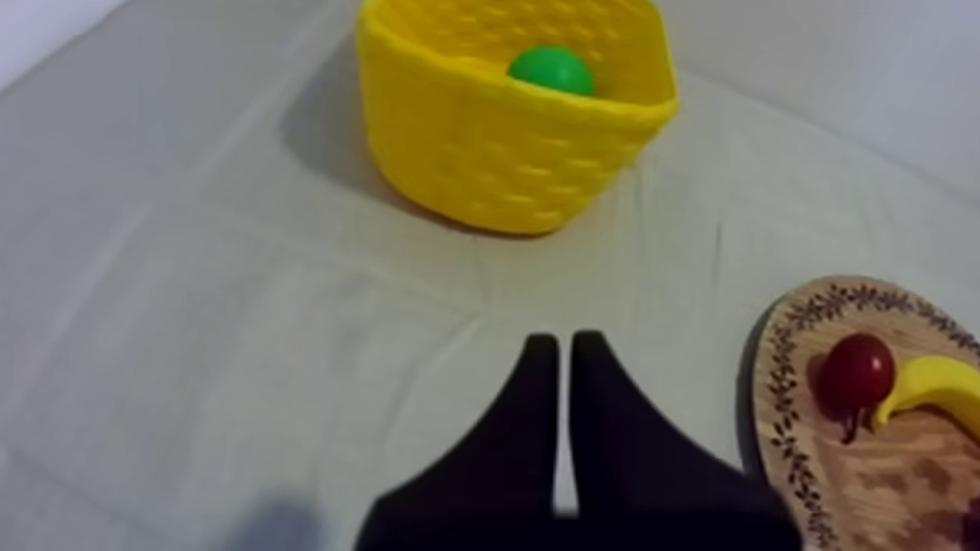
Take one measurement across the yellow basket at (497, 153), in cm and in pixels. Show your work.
Actual size ~ 17.8 cm
Opposite edges: (357, 24), (643, 146)
Size in pixels = sqrt((643 - 357)**2 + (146 - 24)**2) = 311 px
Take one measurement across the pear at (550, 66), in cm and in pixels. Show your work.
Actual size ~ 5.8 cm
Opposite edges: (516, 59), (592, 76)
Size in pixels = sqrt((592 - 516)**2 + (76 - 59)**2) = 78 px
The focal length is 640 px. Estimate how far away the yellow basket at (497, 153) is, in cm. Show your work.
Distance = focal length * actual size / size in pixels = 640 * 17.8 / 311 = 36.6 cm
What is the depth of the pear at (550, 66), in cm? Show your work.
Distance = focal length * actual size / size in pixels = 640 * 5.8 / 78 = 47.6 cm
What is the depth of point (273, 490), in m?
0.252
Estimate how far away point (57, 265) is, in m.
0.285
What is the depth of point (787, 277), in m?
0.471
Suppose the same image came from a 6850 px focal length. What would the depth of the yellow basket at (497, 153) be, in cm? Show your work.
Distance = focal length * actual size / size in pixels = 6850 * 17.8 / 311 = 392.1 cm
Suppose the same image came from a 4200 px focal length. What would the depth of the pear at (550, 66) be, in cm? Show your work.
Distance = focal length * actual size / size in pixels = 4200 * 5.8 / 78 = 312.3 cm
